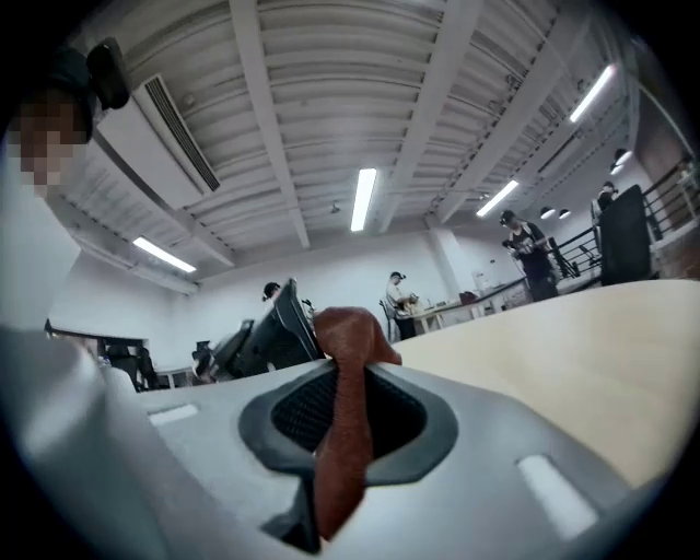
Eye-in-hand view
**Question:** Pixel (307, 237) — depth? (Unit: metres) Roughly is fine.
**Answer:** 3.3 m

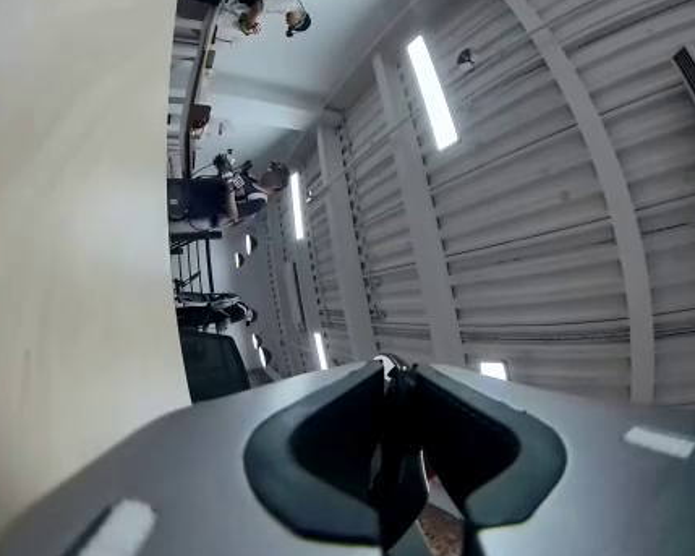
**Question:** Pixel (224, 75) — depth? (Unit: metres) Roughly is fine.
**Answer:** 2.6 m

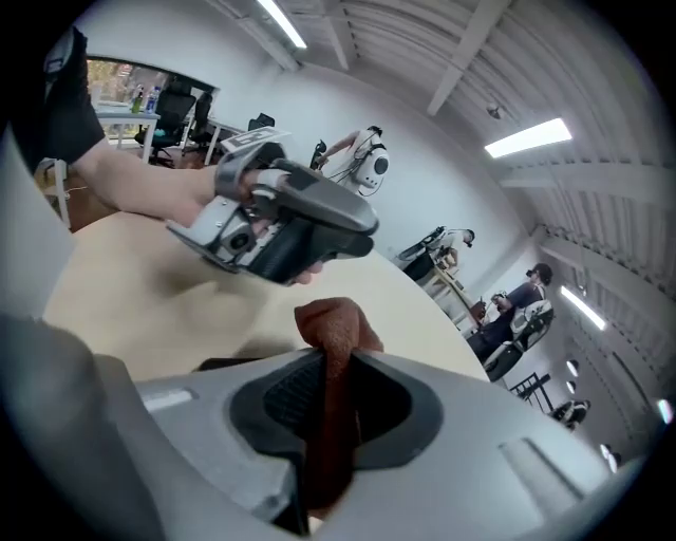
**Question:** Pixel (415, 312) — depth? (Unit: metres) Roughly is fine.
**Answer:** 0.4 m

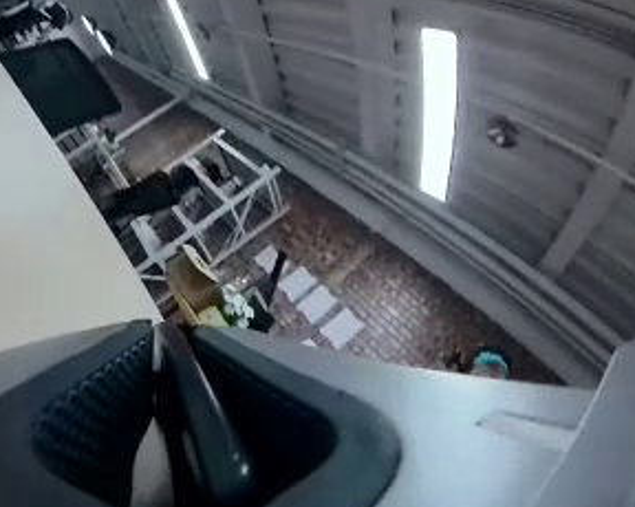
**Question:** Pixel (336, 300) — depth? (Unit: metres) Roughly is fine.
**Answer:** 3.1 m

